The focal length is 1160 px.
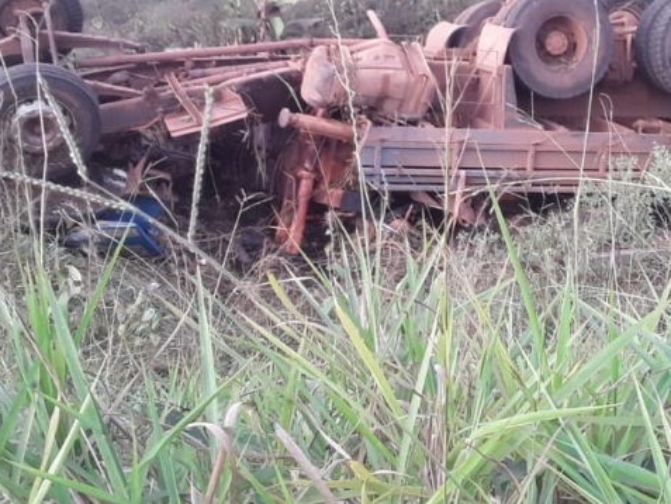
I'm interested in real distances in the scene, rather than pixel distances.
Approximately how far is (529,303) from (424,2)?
8641mm

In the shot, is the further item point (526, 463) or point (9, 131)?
point (9, 131)

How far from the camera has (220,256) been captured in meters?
6.19

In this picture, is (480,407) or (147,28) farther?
(147,28)

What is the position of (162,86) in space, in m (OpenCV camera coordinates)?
(-1.03, -0.98, 6.89)

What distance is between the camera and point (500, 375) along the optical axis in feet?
7.59

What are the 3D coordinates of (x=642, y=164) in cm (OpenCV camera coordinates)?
(163, -47, 607)

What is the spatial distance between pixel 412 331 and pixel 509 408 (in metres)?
0.37

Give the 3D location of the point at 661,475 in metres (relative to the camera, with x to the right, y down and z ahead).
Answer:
(0.53, 0.36, 1.88)

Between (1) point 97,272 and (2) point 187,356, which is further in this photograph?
(1) point 97,272

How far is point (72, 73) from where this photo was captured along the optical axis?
20.6 feet

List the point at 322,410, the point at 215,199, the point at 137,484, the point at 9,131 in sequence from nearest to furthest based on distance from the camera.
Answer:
the point at 137,484 < the point at 322,410 < the point at 9,131 < the point at 215,199

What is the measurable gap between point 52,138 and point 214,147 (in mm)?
1164

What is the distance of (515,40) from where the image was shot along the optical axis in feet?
20.3

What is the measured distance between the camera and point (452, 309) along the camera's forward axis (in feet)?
8.42

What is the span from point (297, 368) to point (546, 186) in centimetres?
401

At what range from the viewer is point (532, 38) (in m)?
6.25

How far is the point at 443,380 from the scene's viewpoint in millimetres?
2064

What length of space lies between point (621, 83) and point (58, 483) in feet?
18.1

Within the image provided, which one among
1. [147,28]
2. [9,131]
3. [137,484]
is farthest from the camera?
[147,28]

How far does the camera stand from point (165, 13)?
10915 millimetres

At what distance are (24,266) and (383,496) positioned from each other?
1588 millimetres

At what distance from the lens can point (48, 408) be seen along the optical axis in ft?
7.51
